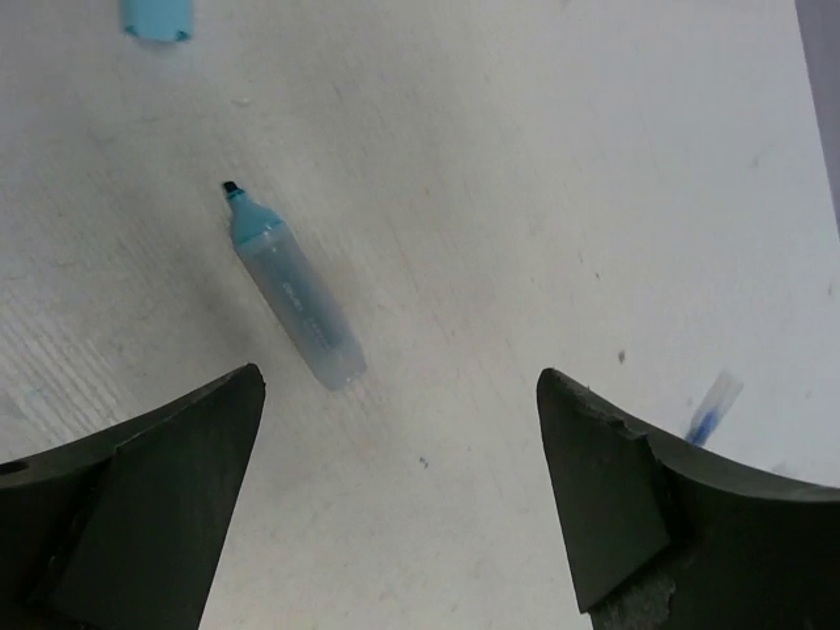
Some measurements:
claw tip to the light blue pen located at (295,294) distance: 9.3 cm.
